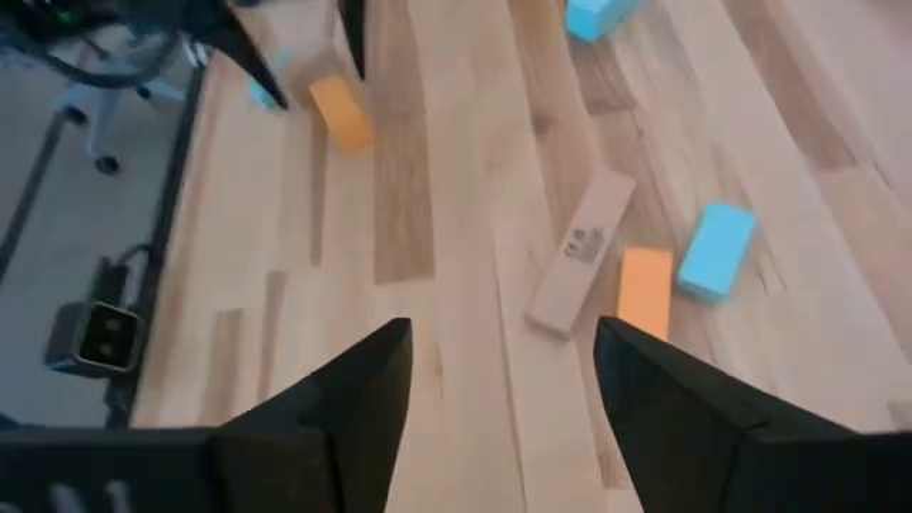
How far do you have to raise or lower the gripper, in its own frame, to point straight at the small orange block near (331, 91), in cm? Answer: 5 up
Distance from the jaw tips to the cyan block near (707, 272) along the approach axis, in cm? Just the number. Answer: 16
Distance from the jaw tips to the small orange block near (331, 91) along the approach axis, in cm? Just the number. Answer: 32
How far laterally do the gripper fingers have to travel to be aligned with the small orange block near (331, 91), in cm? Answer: 12 to the left
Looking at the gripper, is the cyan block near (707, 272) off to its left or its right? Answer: right
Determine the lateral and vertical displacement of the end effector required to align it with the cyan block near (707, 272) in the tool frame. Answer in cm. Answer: 14 to the right and 5 down
